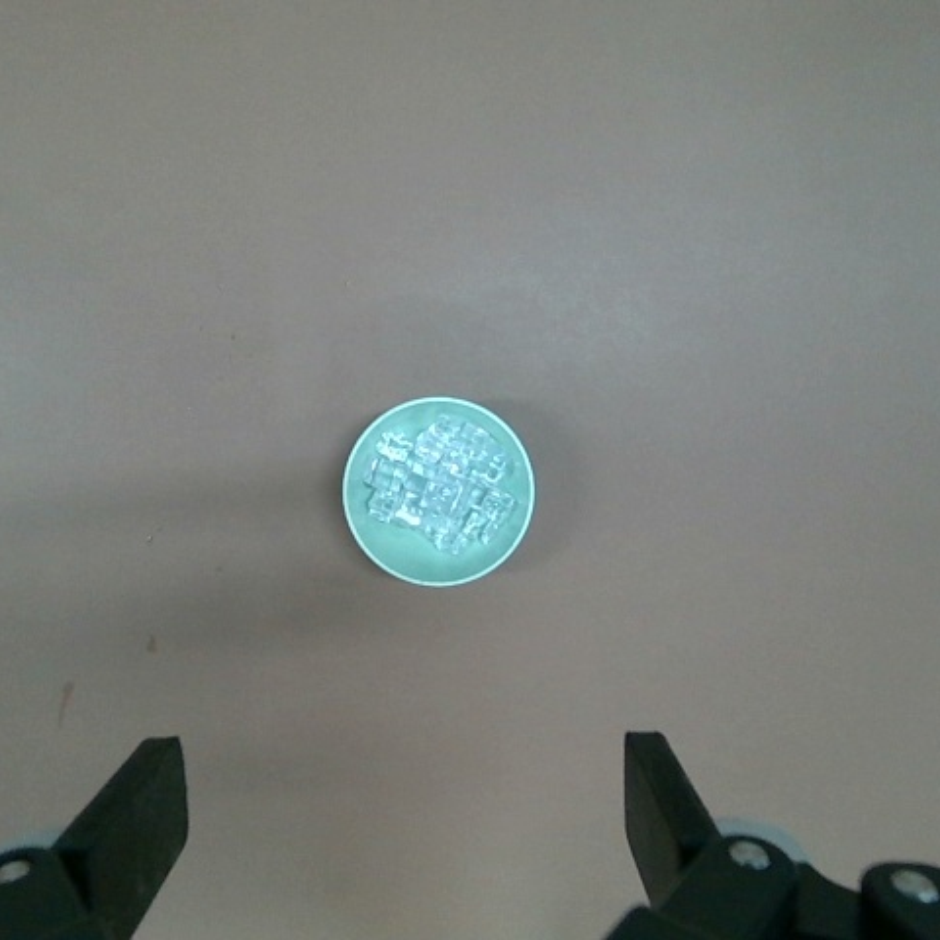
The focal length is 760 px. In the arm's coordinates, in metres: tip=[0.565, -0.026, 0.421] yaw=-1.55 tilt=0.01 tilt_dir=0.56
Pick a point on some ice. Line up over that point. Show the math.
Ice: pixel (435, 480)
Going straight down, the gripper lands at: (438, 497)
Offset right in the picture ≈ -0.003 m
Offset up in the picture ≈ 0.013 m
Picture right, in the arm's axes = (cos(yaw), sin(yaw)) = (cos(-1.55), sin(-1.55)) = (0.021, -1.000)
Picture up, in the arm's axes = (-sin(yaw), cos(yaw)) = (1.000, 0.021)
Move = offset right * picture right + offset up * picture up = -0.003 * (0.021, -1.000) + 0.013 * (1.000, 0.021) = (0.013, 0.003) m
New position = tip + move = (0.565, -0.026) + (0.013, 0.003) = (0.578, -0.023) m
Distance to move = sqrt(0.013^2 + 0.003^2) = 0.013 m
Lined up before the move (within 0.02 m)? 0.013 < 0.02, so yes
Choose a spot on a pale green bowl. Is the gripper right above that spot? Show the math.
Pale green bowl: pixel (404, 553)
Going straight down, the gripper lands at: (438, 497)
Offset right in the picture ≈ -0.026 m
Offset up in the picture ≈ -0.040 m
Picture right, in the arm's axes = (cos(yaw), sin(yaw)) = (cos(-1.55), sin(-1.55)) = (0.021, -1.000)
Picture up, in the arm's axes = (-sin(yaw), cos(yaw)) = (1.000, 0.021)
Move = offset right * picture right + offset up * picture up = -0.026 * (0.021, -1.000) + (-0.040) * (1.000, 0.021) = (-0.041, 0.025) m
New position = tip + move = (0.565, -0.026) + (-0.041, 0.025) = (0.524, -0.001) m
Distance to move = sqrt((-0.041)^2 + 0.025^2) = 0.048 m
Lined up (within 0.02 m)? 0.048 >= 0.02, so no
